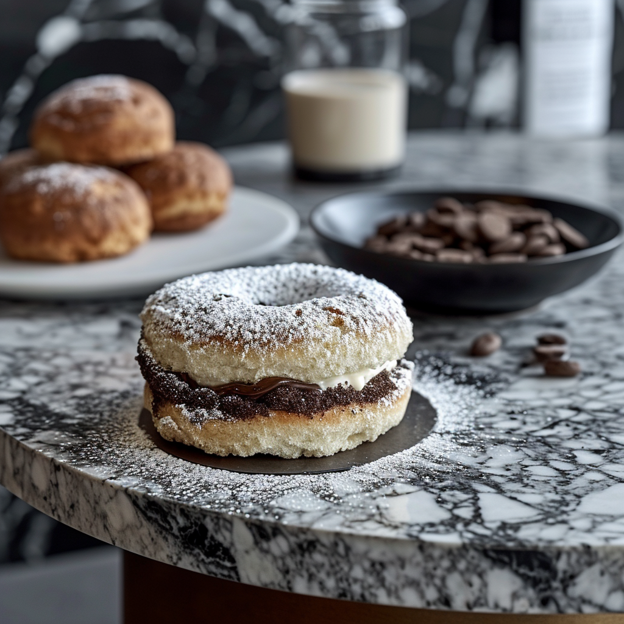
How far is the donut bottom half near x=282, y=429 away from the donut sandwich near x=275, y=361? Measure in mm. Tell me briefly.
Roughly 23 mm in a straight line.

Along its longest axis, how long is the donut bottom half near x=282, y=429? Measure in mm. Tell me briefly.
Around 80 mm, longest side.

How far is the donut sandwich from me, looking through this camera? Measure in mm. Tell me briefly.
Roughly 450 mm.

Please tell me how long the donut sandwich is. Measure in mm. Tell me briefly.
Somewhere around 89 mm.

